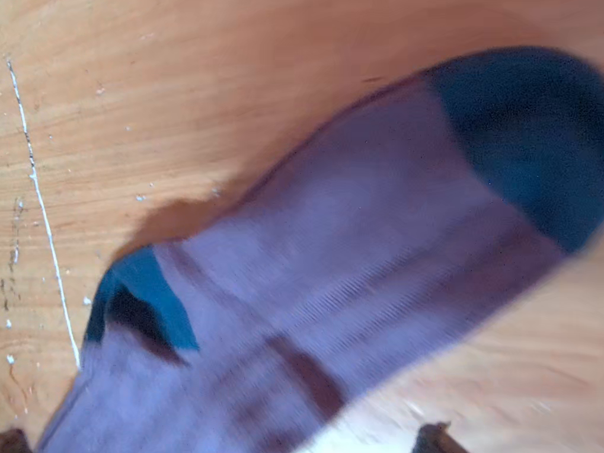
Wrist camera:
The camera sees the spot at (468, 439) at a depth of 16 centimeters.
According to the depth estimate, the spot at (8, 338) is 19 centimeters from the camera.
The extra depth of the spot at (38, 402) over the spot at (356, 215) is 4 centimeters.
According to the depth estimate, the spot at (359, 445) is 16 centimeters from the camera.
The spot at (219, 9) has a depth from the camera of 16 centimeters.
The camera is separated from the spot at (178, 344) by 16 centimeters.
